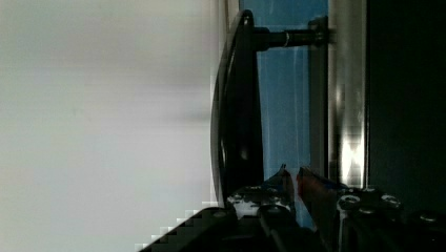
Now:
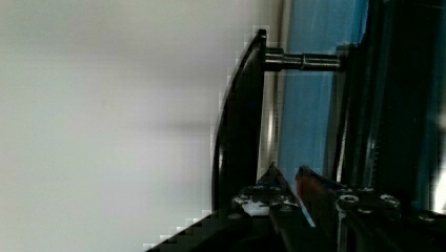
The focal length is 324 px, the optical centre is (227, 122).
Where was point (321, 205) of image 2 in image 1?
on the gripper
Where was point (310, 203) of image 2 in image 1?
on the gripper
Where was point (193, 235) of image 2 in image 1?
on the gripper
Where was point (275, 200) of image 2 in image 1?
on the gripper
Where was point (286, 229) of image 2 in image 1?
on the gripper
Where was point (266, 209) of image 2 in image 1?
on the gripper
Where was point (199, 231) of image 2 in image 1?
on the gripper
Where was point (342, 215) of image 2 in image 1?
on the gripper
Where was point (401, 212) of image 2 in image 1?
on the gripper
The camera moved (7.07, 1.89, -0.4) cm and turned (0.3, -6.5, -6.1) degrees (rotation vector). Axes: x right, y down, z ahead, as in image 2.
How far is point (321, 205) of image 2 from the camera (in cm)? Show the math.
In image 1: it moves with the camera, so can't triangulate
Estimated depth: about 13.0 cm
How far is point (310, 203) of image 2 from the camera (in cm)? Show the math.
In image 1: it moves with the camera, so can't triangulate
Estimated depth: about 14.6 cm
